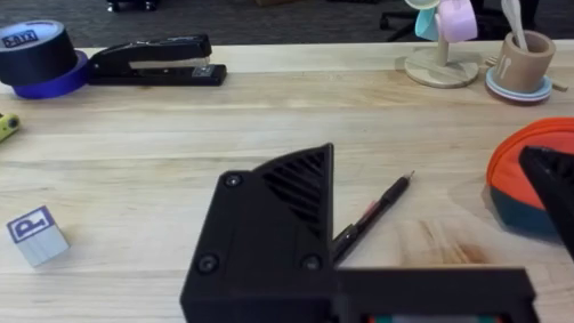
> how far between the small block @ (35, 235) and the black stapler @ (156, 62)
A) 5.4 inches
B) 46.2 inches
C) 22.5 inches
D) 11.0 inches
D
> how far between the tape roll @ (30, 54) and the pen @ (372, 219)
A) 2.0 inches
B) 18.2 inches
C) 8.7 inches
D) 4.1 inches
B
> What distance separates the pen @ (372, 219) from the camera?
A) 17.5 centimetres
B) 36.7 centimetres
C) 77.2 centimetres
B
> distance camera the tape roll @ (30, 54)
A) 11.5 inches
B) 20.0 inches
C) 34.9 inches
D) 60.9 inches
B
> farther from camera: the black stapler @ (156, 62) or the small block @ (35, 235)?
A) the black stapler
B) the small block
A
